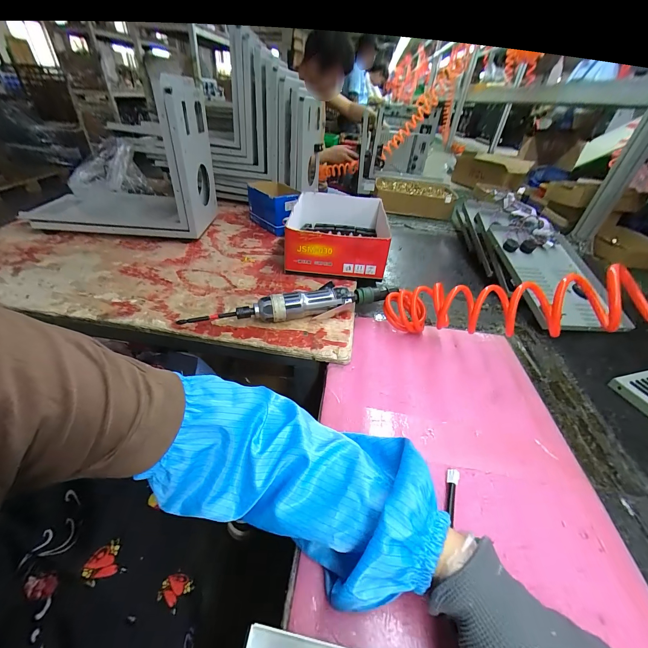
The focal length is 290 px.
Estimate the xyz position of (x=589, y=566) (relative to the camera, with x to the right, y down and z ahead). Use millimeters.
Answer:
(223, 205, 247)

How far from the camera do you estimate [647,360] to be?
1.548 feet

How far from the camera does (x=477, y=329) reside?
512 mm

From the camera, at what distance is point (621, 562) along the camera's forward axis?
25.1 cm

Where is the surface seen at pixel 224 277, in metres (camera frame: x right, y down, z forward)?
(-0.194, -0.091, 0.573)

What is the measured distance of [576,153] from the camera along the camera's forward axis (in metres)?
1.36

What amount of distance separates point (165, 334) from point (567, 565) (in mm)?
515

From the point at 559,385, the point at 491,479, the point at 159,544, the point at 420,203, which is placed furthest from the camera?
the point at 420,203

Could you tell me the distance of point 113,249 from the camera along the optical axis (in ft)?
2.13

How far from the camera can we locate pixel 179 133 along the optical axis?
570 millimetres

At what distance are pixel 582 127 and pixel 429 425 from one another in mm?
2133

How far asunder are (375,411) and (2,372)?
1.032 feet

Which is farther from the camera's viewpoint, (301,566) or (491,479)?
(491,479)

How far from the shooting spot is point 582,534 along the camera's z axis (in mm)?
266

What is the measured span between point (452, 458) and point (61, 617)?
18.33 inches

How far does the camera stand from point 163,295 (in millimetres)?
505

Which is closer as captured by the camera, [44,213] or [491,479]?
[491,479]

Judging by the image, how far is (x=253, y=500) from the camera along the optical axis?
0.775ft

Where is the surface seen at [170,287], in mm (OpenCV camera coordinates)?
(-279, -67, 531)

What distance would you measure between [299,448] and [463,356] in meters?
0.32

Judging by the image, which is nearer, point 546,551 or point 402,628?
point 402,628

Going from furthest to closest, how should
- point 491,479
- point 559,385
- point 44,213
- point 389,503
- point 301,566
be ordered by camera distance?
point 44,213 → point 559,385 → point 491,479 → point 301,566 → point 389,503

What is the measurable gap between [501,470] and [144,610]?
45.7cm
